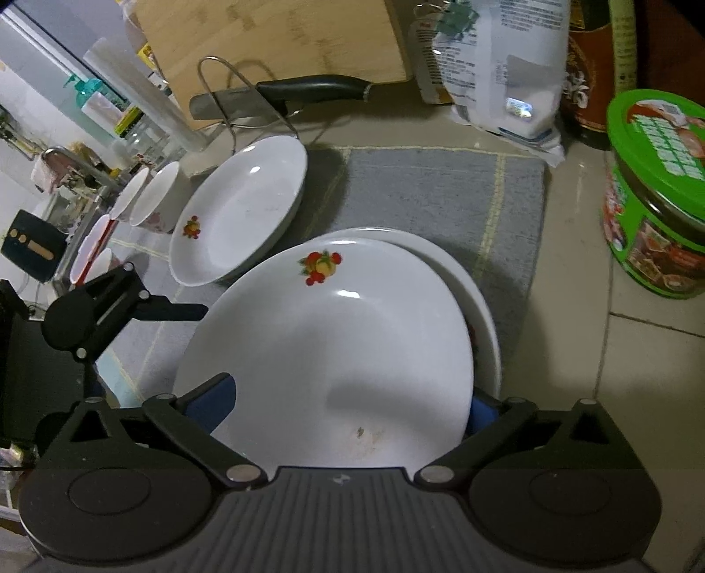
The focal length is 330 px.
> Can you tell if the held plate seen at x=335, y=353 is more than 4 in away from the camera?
yes
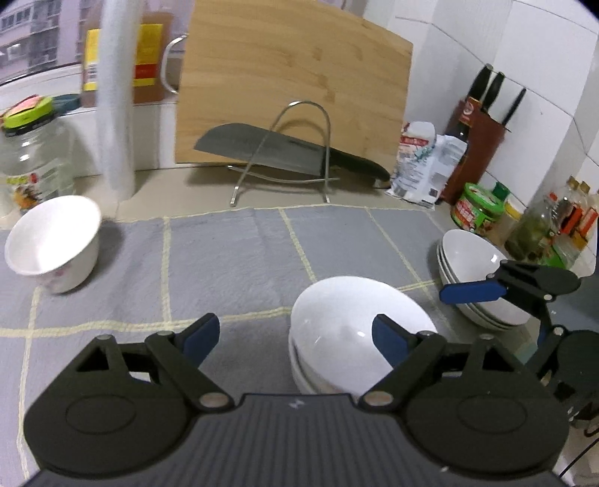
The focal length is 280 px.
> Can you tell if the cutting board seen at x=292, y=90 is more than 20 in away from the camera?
no
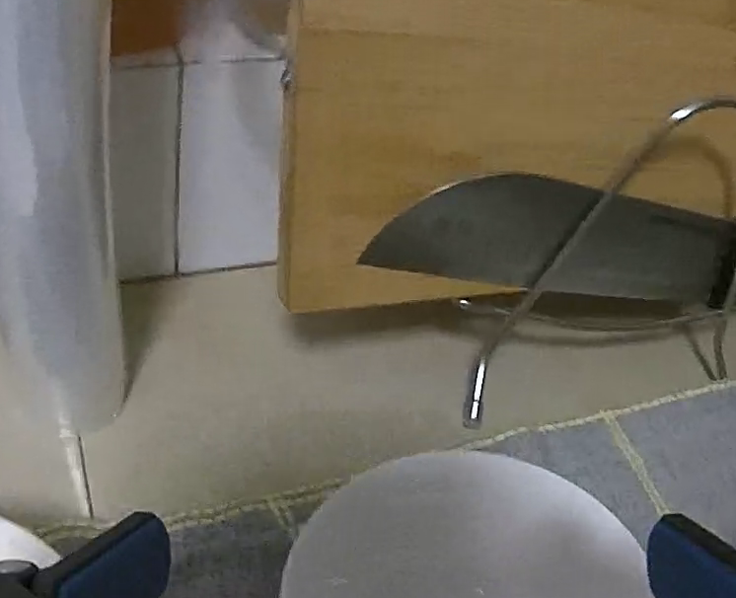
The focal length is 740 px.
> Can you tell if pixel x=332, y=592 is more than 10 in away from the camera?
no
